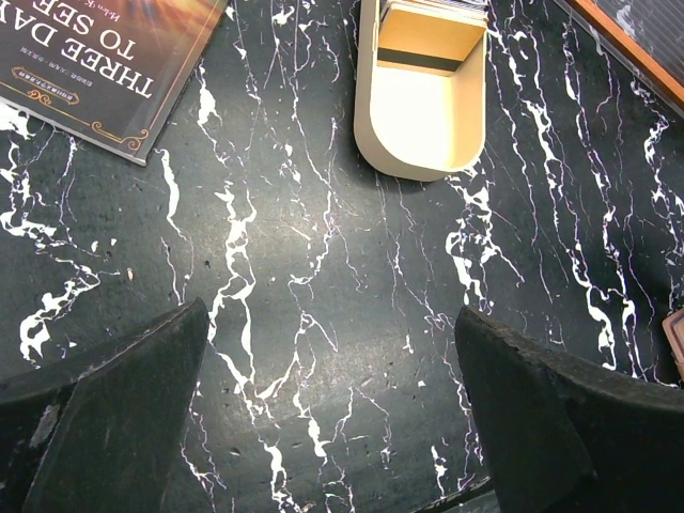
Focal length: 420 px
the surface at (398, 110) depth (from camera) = 357 mm.
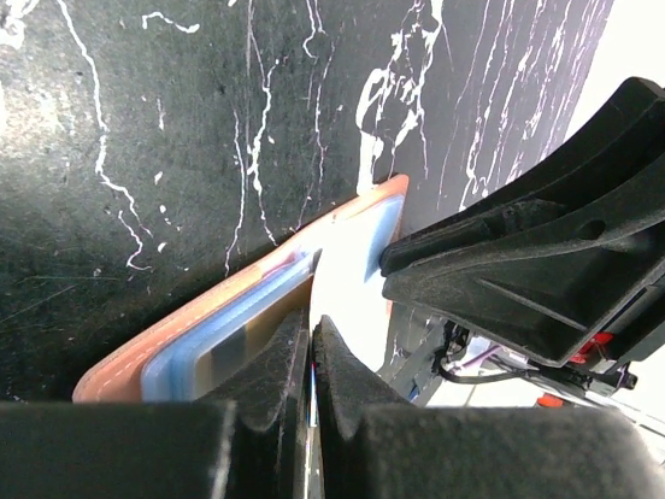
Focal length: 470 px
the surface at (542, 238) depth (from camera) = 172 mm.
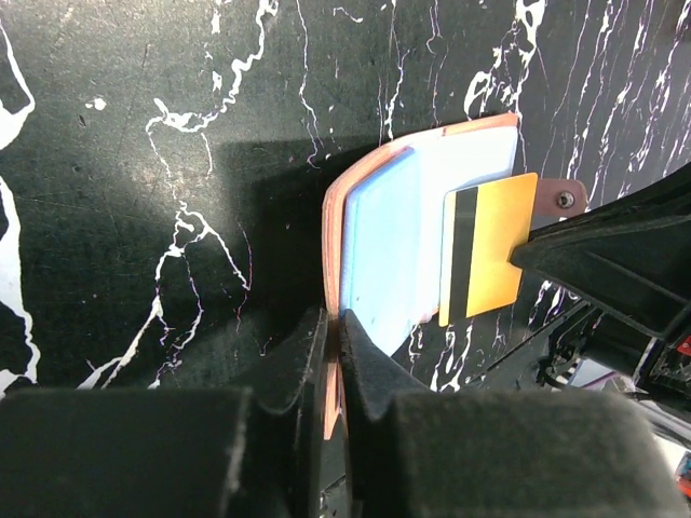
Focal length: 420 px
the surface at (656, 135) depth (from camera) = 416 mm.
